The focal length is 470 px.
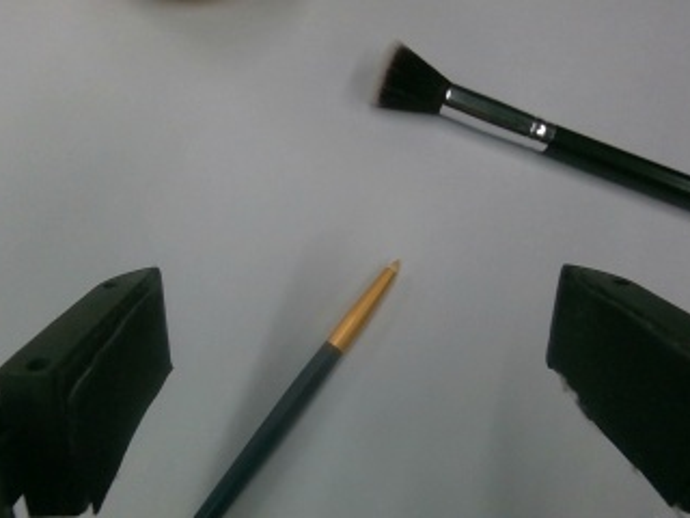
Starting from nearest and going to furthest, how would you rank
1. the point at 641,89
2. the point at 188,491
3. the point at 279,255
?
the point at 188,491
the point at 279,255
the point at 641,89

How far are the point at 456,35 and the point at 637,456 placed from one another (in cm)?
19.4

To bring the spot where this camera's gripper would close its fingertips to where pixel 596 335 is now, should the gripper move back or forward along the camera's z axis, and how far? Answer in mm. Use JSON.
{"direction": "back", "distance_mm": 25}

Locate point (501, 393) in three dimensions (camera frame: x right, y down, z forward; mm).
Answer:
(53, 46, 165)

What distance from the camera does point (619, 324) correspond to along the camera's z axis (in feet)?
0.269

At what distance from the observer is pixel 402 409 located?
159 mm

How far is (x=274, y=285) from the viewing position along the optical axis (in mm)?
169

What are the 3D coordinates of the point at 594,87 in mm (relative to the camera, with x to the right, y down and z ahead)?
(111, -77, 216)

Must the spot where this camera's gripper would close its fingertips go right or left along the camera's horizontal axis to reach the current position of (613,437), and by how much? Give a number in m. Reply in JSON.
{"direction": "right", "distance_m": 0.045}

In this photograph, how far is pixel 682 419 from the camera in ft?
0.233

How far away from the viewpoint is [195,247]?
0.171 m

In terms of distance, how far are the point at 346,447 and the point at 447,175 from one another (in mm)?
111

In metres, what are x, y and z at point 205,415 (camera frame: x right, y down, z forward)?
(-0.046, 0.052, 0.151)

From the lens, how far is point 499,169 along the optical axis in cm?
19.6

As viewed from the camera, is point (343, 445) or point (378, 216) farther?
point (378, 216)

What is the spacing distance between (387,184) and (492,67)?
0.261 ft

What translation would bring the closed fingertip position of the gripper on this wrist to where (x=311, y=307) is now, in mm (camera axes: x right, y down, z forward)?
(-15, 11, 55)

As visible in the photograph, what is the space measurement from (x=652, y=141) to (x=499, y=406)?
136 millimetres

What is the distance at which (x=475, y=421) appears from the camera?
160 millimetres

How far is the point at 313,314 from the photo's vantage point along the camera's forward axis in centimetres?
16.7

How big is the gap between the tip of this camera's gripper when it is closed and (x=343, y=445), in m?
0.068

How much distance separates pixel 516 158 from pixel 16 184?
0.659ft

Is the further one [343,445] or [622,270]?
[622,270]

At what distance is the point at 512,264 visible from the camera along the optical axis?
0.597ft

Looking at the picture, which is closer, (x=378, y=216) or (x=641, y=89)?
(x=378, y=216)

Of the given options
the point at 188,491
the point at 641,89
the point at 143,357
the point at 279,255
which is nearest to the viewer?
the point at 143,357

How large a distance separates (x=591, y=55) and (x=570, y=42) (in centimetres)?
1.1
